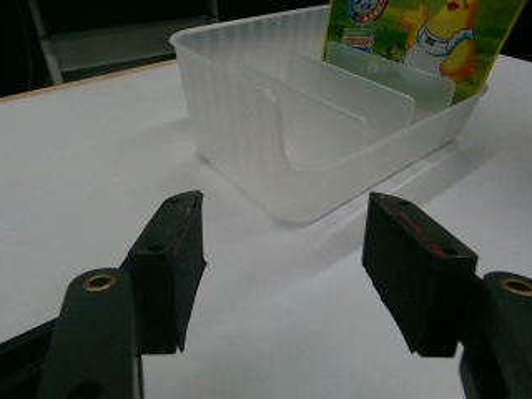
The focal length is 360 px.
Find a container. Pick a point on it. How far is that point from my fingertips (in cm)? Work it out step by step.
Where the fingertips would meet: at (280, 223), depth ≈ 11.4 cm
Container: at (310, 127), depth ≈ 25.8 cm
Ahead = object depth - fingertip depth = 25.8 - 11.4 = 14.4 cm
Right of the fingertips ≈ 3.3 cm
Down from the fingertips ≈ -5.9 cm
Total distance = √(ahead² + right² + down²) = √(14.4² + 3.3² + (-5.9)²) = 15.9 cm
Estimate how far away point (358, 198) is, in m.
0.262
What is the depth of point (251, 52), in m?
0.293
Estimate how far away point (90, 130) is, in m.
0.328
